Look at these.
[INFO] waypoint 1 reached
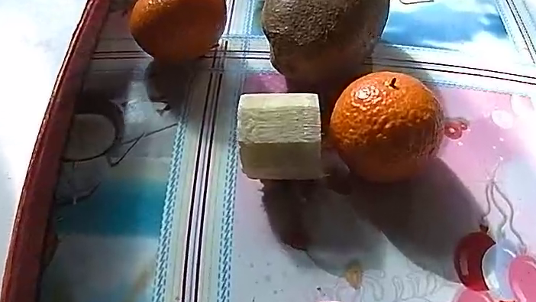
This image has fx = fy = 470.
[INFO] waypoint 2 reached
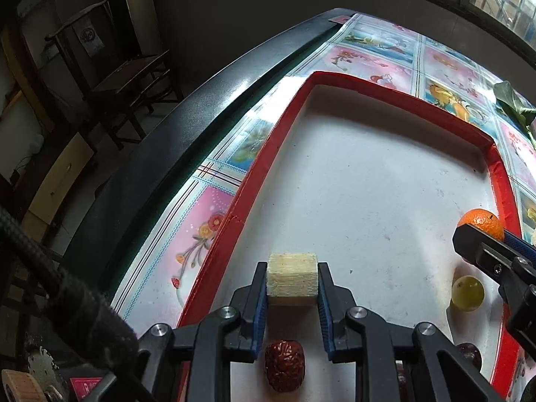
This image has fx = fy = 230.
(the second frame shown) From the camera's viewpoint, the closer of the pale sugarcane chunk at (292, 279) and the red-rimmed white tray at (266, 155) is the pale sugarcane chunk.
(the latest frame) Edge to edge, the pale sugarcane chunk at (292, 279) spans 23 mm.
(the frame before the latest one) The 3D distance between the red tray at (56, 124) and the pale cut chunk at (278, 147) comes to 68 mm.
